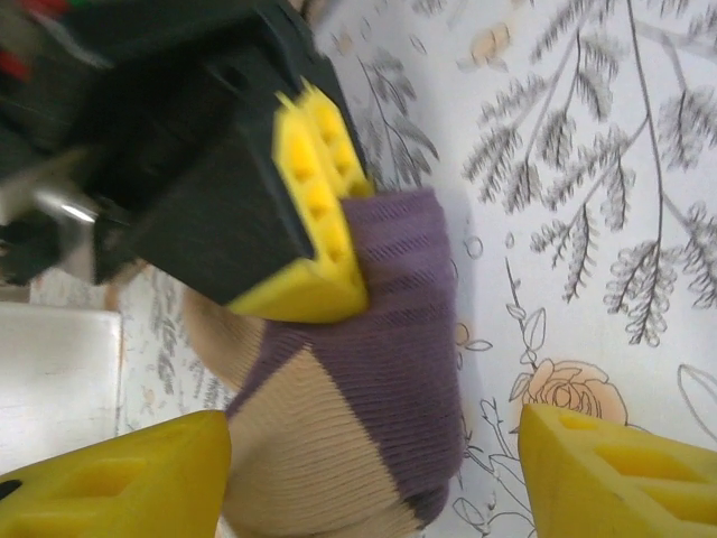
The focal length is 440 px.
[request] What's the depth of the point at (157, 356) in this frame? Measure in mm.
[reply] 278 mm.
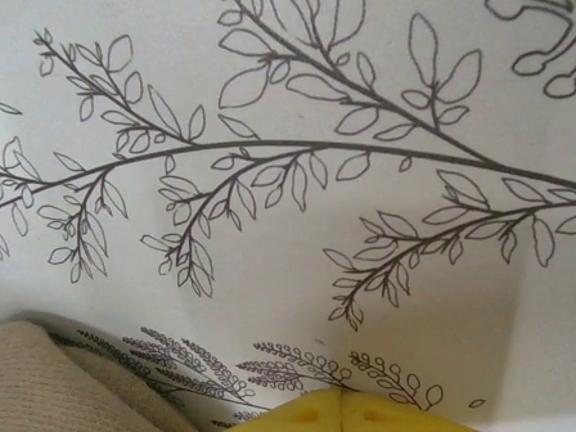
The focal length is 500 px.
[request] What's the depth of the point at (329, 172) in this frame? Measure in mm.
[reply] 68 mm.
